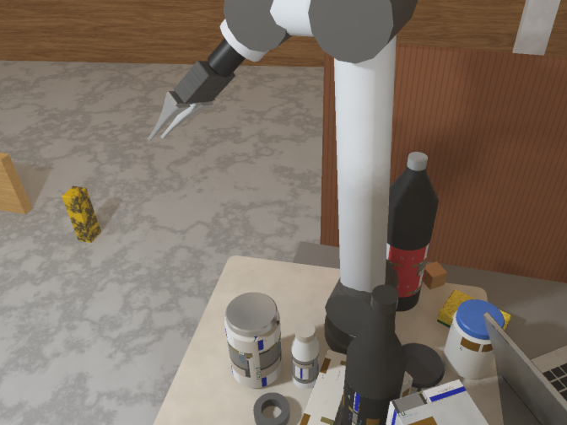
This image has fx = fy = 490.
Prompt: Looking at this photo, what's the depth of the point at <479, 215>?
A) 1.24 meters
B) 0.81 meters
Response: A) 1.24 meters

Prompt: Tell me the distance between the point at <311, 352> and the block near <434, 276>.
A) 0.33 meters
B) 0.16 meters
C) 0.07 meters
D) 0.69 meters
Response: A) 0.33 meters

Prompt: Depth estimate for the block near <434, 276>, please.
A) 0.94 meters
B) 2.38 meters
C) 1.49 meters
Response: A) 0.94 meters

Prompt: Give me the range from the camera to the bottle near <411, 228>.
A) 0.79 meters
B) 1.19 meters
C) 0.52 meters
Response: A) 0.79 meters

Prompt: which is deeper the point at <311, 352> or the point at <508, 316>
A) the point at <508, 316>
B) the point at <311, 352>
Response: A) the point at <508, 316>

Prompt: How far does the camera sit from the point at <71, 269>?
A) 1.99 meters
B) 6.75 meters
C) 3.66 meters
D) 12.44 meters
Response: A) 1.99 meters

